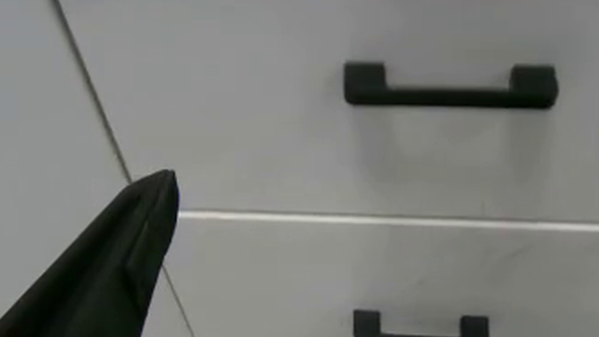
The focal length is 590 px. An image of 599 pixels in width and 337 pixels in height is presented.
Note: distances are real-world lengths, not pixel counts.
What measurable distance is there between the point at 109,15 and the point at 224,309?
24.5 cm

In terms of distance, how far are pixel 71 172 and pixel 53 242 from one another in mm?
81

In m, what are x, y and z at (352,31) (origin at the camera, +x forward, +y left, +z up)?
(0.274, -0.025, 0.062)

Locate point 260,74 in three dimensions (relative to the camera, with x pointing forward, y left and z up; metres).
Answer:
(0.297, 0.018, 0.045)

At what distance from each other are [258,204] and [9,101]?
0.471 ft

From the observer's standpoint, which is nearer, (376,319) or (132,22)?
(132,22)

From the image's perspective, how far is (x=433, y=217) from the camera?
359mm

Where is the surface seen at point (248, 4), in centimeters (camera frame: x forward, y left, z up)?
(27.1, 2.1, 7.1)

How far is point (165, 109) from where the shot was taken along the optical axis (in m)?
0.321

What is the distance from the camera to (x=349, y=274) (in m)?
0.403

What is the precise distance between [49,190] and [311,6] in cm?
21.3

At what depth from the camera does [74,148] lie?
353 mm

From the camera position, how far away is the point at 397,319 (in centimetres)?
43.7

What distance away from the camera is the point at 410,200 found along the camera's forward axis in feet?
1.144

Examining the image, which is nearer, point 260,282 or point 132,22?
point 132,22

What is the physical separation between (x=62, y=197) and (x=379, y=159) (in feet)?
0.660

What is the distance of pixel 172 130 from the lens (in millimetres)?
331

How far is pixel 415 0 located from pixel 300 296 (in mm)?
243

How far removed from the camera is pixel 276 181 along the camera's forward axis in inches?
13.78

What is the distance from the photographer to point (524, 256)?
37.0cm
